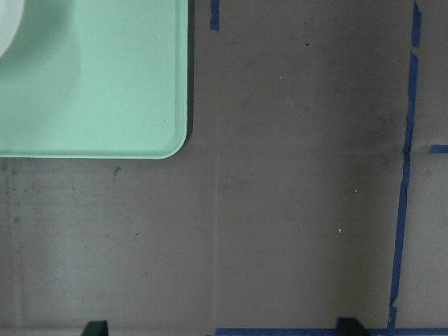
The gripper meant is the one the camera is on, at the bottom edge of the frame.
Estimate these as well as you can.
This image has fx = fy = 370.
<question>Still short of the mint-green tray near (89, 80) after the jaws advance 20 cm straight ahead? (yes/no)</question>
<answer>yes</answer>
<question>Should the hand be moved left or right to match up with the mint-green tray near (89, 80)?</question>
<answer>left</answer>
